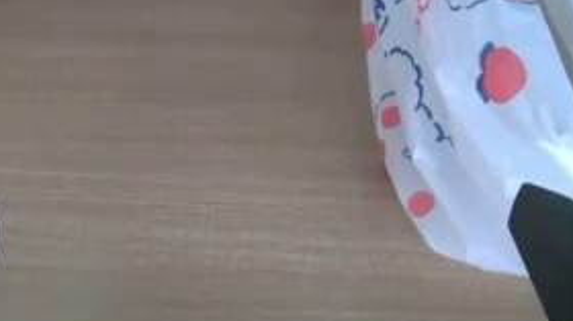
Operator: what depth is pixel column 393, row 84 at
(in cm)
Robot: 44.6cm
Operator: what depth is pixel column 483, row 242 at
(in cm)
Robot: 38.4cm
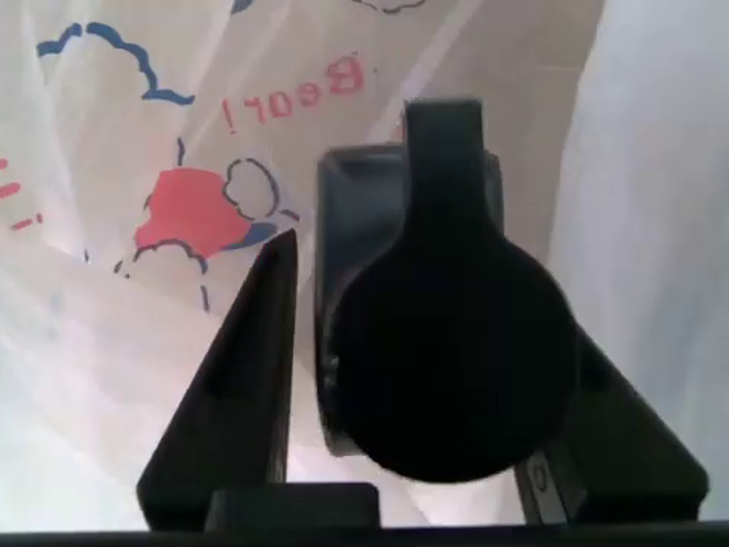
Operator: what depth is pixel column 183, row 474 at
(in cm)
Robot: 7.0cm
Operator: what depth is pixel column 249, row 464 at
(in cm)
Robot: 7.1cm
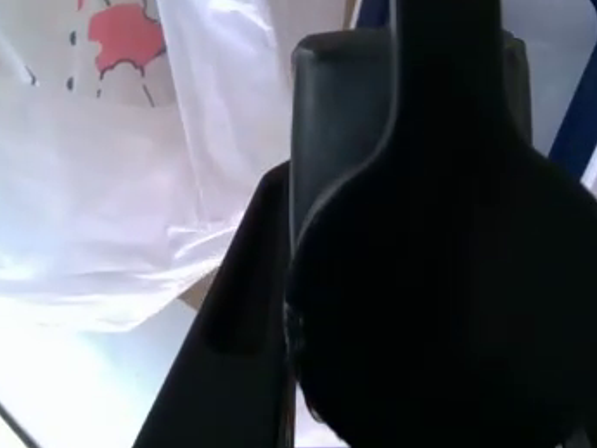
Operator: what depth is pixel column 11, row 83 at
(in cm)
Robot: 26.6cm
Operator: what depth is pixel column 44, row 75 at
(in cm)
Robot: 27.8cm
